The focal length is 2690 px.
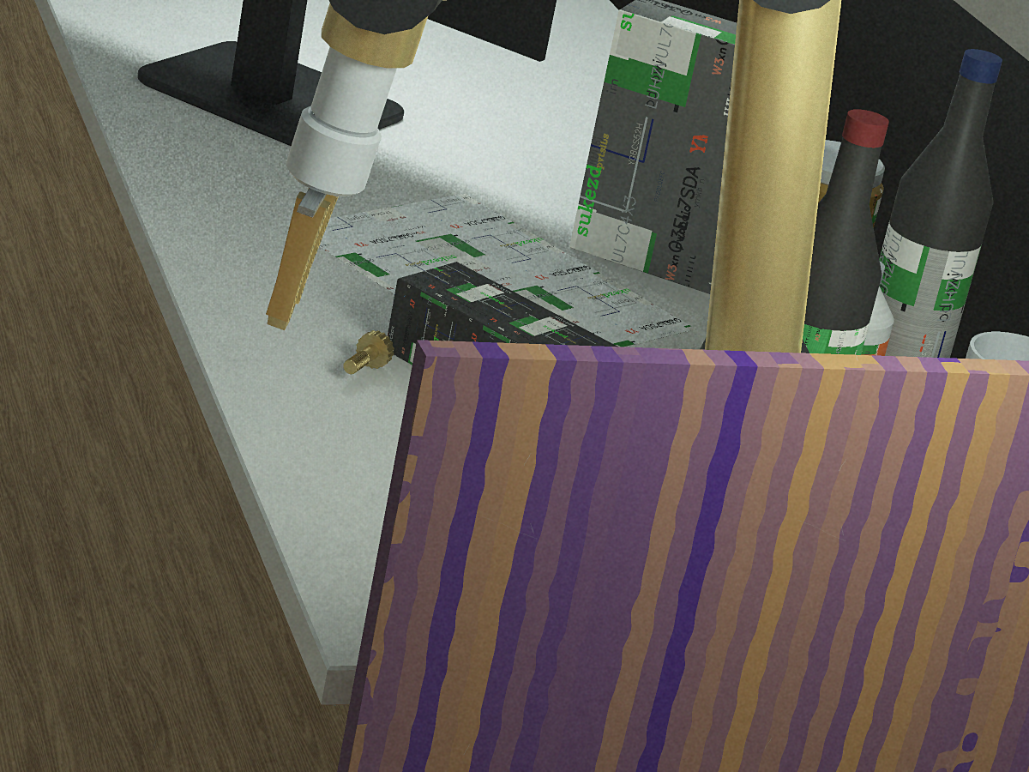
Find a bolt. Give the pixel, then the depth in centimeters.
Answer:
(370,352), 207.6 centimeters

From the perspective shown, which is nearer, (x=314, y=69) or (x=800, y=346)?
(x=800, y=346)

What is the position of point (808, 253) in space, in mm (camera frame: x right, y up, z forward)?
(199, 90, 1823)

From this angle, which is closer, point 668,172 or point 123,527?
point 668,172

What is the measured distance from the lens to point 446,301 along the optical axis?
2.08 m

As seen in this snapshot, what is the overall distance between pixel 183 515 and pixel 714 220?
114.9 centimetres

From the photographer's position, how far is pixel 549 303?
2.27m

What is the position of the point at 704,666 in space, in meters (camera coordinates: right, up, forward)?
(0.117, -0.173, 1.656)

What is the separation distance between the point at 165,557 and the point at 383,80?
144.2 centimetres

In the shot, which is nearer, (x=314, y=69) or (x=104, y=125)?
(x=104, y=125)

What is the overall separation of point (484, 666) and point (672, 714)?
5.35 inches

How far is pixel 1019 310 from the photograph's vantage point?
8.697 feet

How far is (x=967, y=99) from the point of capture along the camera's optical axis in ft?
6.89

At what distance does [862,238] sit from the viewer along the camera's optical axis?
193.1cm

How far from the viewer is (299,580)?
1.79 meters

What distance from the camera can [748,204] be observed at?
179.7 centimetres

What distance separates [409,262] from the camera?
229.2 centimetres

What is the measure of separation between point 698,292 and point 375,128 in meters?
0.57

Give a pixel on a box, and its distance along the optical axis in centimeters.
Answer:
[659,144], 232.0 centimeters
